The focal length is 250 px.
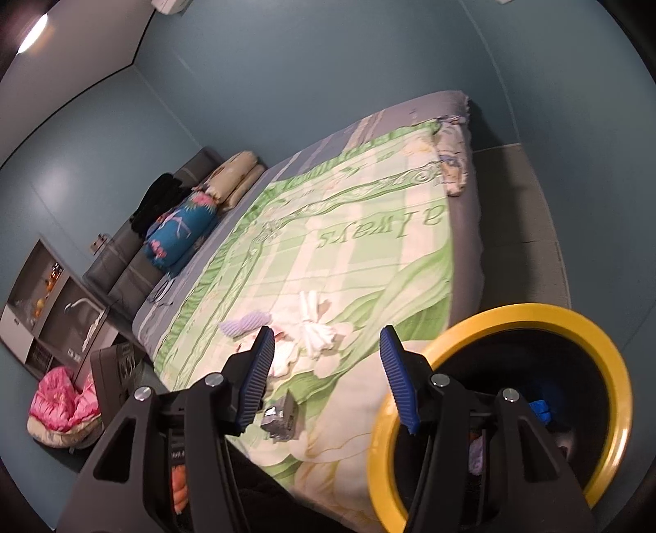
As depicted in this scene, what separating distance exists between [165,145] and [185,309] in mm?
2051

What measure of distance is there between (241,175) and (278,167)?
1.082 ft

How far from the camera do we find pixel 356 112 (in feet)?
5.00

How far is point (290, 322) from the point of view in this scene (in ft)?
1.75

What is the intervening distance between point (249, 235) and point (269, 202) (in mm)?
228

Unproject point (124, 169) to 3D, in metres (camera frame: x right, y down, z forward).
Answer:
(-1.931, -0.923, 1.672)

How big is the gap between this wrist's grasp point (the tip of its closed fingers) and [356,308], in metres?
0.32

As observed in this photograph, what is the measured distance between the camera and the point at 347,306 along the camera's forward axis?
46.2cm

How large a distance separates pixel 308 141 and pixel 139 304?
196.5cm

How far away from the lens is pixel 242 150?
2.20m

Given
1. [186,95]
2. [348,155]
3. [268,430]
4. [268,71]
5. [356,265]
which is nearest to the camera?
[268,430]

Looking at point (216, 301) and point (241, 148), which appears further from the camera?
point (241, 148)

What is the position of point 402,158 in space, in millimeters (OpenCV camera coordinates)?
(231, -334, 704)

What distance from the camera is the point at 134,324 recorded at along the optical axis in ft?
4.95

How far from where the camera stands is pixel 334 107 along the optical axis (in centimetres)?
154.4

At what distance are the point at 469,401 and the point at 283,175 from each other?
170.4cm

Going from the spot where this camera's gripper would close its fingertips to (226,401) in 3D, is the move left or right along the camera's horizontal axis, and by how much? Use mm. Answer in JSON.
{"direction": "left", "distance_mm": 37}

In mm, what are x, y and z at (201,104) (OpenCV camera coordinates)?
(-1222, -1568, 1840)

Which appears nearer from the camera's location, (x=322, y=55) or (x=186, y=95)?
(x=322, y=55)

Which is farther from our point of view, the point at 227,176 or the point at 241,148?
the point at 241,148

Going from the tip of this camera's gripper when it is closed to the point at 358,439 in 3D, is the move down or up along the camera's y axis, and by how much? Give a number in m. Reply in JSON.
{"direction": "down", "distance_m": 0.191}

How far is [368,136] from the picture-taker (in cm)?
113.5

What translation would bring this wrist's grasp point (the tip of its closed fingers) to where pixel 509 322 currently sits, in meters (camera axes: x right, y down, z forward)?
(0.186, 0.021, 0.077)

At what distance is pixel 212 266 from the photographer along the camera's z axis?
1151 millimetres

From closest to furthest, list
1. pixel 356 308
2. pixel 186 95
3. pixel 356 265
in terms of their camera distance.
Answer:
pixel 356 308, pixel 356 265, pixel 186 95

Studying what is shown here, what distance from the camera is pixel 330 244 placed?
2.079 feet

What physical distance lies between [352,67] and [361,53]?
0.397 ft
